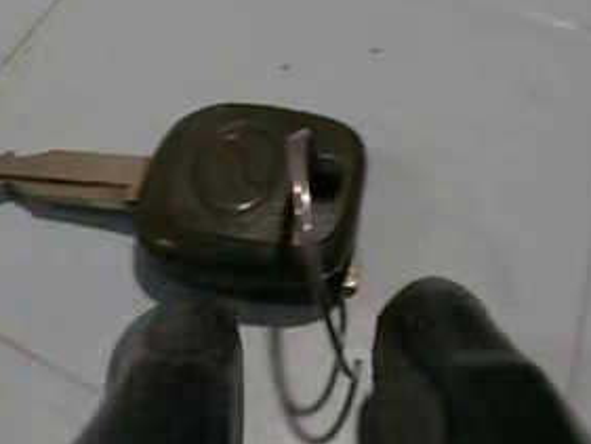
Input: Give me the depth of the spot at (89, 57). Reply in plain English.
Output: Looks like 15 cm.
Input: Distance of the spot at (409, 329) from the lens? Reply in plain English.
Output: Roughly 10 cm from the viewpoint.
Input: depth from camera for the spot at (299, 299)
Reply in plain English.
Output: About 12 cm from the camera.
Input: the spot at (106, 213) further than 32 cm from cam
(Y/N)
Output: N
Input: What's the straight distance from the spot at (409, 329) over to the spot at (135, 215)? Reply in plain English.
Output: Around 4 cm, point to point.
